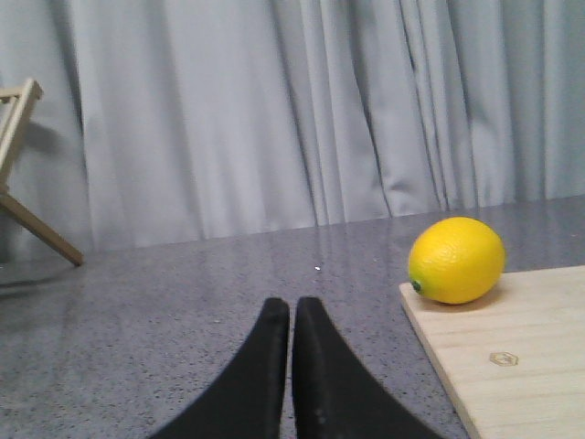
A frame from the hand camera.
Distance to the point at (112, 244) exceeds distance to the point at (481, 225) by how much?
37.0 cm.
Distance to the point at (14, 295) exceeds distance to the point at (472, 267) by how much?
24.1 cm.
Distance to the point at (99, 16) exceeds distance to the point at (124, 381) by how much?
30.3 cm.
